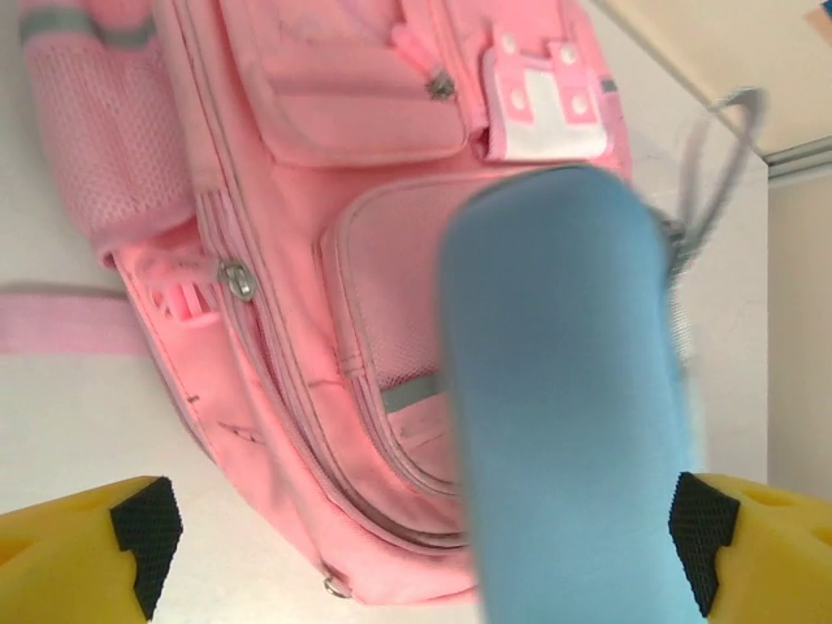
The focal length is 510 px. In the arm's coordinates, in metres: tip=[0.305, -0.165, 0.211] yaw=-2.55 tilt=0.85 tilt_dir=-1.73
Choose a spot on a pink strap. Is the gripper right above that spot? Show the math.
Pink strap: at (39, 321)
Spot straight below the gripper: (201, 434)
Gap right in the picture ~ -0.059 m
Gap up in the picture ~ 0.050 m
Picture right, in the arm's axes = (cos(yaw), sin(yaw)) = (cos(-2.55), sin(-2.55)) = (-0.830, -0.558)
Picture up, in the arm's axes = (-sin(yaw), cos(yaw)) = (0.558, -0.830)
Move = gap right * picture right + gap up * picture up = -0.059 * (-0.830, -0.558) + 0.050 * (0.558, -0.830) = (0.077, -0.009) m
New position = tip + move = (0.305, -0.165) + (0.077, -0.009) = (0.382, -0.174) m
Distance to move = sqrt(0.077**2 + (-0.009)**2) = 0.078 m
Lined up (within 0.02 m)? 0.078 >= 0.02, so no
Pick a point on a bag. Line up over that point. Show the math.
Bag: at (267, 161)
Spot straight below the gripper: (201, 434)
Gap right in the picture ~ 0.008 m
Gap up in the picture ~ 0.107 m
Picture right, in the arm's axes = (cos(yaw), sin(yaw)) = (cos(-2.55), sin(-2.55)) = (-0.830, -0.558)
Picture up, in the arm's axes = (-sin(yaw), cos(yaw)) = (0.558, -0.830)
Move = gap right * picture right + gap up * picture up = 0.008 * (-0.830, -0.558) + 0.107 * (0.558, -0.830) = (0.053, -0.093) m
New position = tip + move = (0.305, -0.165) + (0.053, -0.093) = (0.358, -0.258) m
Distance to move = sqrt(0.053**2 + (-0.093)**2) = 0.107 m
Lined up before the move (within 0.02 m)? 0.107 >= 0.02, so no
